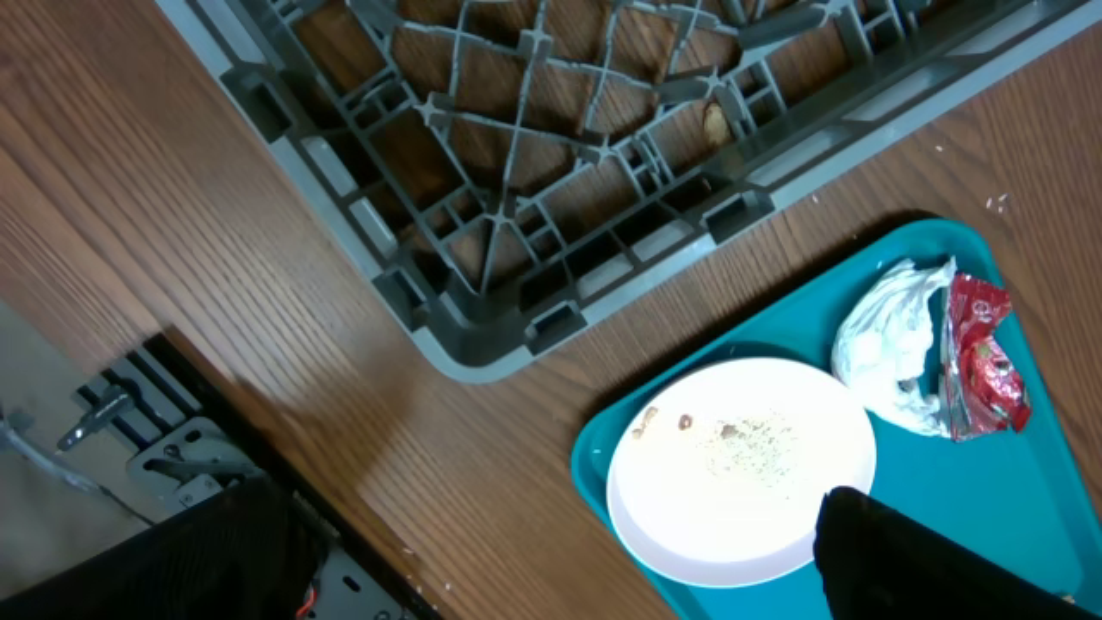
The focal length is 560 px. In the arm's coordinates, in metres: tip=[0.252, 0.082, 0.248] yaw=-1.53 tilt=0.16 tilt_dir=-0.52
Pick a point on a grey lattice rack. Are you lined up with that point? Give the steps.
Grey lattice rack: pixel (484, 324)
Going straight down, the gripper lands at: (516, 235)
Error right in the image ~ -0.018 m
Error up in the image ~ -0.039 m
Image right, in the arm's axes = (cos(yaw), sin(yaw)) = (cos(-1.53), sin(-1.53)) = (0.041, -0.999)
Image up, in the arm's axes = (-sin(yaw), cos(yaw)) = (0.999, 0.041)
Move = error right * image right + error up * image up = -0.018 * (0.041, -0.999) + (-0.039) * (0.999, 0.041) = (-0.040, 0.016) m
New position = tip + move = (0.252, 0.082) + (-0.040, 0.016) = (0.212, 0.098) m
Distance to move = sqrt((-0.040)**2 + 0.016**2) = 0.043 m
Lined up (within 0.02 m)? 0.043 >= 0.02, so no
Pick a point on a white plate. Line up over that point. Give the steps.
White plate: pixel (713, 515)
Going straight down, the gripper lands at: (516, 235)
Error right in the image ~ 0.143 m
Error up in the image ~ -0.208 m
Image right, in the arm's axes = (cos(yaw), sin(yaw)) = (cos(-1.53), sin(-1.53)) = (0.041, -0.999)
Image up, in the arm's axes = (-sin(yaw), cos(yaw)) = (0.999, 0.041)
Move = error right * image right + error up * image up = 0.143 * (0.041, -0.999) + (-0.208) * (0.999, 0.041) = (-0.202, -0.151) m
New position = tip + move = (0.252, 0.082) + (-0.202, -0.151) = (0.050, -0.069) m
Distance to move = sqrt((-0.202)**2 + (-0.151)**2) = 0.252 m
Lined up before moving (within 0.02 m)? 0.252 >= 0.02, so no
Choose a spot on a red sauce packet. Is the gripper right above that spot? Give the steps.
Red sauce packet: pixel (985, 402)
Going straight down, the gripper lands at: (516, 235)
Error right in the image ~ 0.318 m
Error up in the image ~ -0.112 m
Image right, in the arm's axes = (cos(yaw), sin(yaw)) = (cos(-1.53), sin(-1.53)) = (0.041, -0.999)
Image up, in the arm's axes = (-sin(yaw), cos(yaw)) = (0.999, 0.041)
Move = error right * image right + error up * image up = 0.318 * (0.041, -0.999) + (-0.112) * (0.999, 0.041) = (-0.099, -0.322) m
New position = tip + move = (0.252, 0.082) + (-0.099, -0.322) = (0.153, -0.240) m
Distance to move = sqrt((-0.099)**2 + (-0.322)**2) = 0.337 m
Lined up (within 0.02 m)? 0.337 >= 0.02, so no
